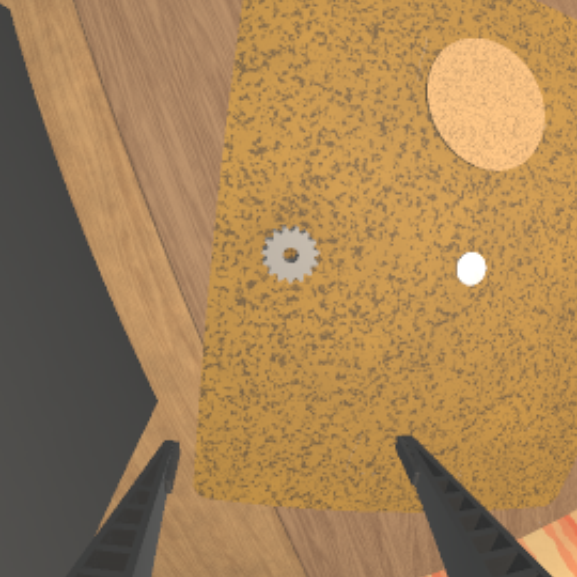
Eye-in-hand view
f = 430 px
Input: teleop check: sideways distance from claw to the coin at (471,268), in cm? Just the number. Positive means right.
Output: +12.4
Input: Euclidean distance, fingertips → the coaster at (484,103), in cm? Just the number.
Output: 22.6
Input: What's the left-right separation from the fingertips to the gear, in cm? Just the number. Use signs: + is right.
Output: +1.4
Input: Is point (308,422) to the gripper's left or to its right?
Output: right
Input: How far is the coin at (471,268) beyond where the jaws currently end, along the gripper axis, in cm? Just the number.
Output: 12.7
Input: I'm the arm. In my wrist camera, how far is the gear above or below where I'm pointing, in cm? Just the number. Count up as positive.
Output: +3.3
